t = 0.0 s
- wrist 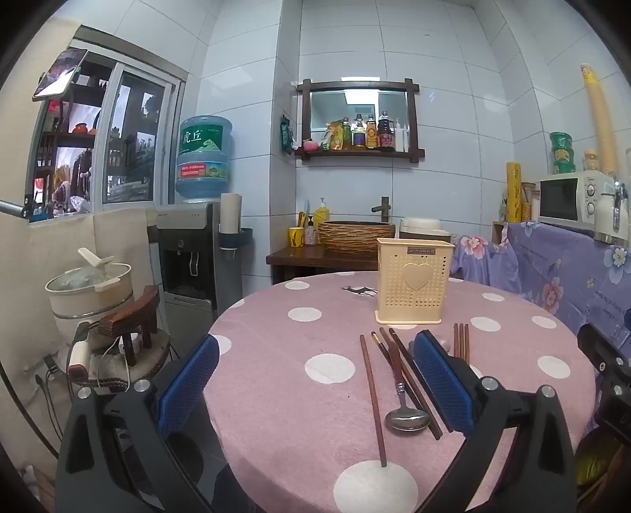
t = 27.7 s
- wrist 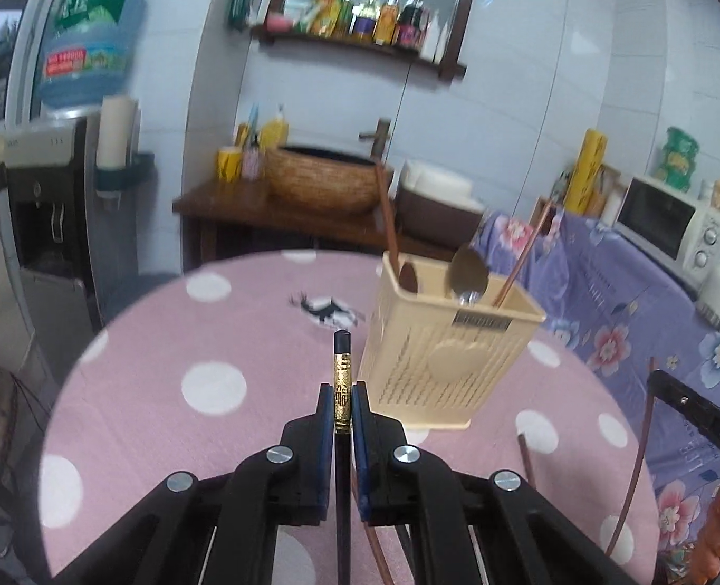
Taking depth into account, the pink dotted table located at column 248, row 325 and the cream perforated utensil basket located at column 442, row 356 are 251 millimeters apart.
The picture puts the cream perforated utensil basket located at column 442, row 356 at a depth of 256 millimeters.
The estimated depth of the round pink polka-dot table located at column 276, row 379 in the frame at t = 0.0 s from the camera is 285 millimeters.
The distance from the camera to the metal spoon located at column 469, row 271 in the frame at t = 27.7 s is 279 millimeters.
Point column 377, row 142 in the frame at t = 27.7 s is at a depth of 1050 millimeters.
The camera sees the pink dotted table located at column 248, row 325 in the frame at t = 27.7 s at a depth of 393 millimeters.
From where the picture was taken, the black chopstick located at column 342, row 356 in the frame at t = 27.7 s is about 122 millimeters away.
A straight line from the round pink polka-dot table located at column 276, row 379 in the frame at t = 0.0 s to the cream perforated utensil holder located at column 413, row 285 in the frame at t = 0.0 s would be 285 millimeters long.
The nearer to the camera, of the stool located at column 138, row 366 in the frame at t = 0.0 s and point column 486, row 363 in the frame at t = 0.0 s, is point column 486, row 363 in the frame at t = 0.0 s.
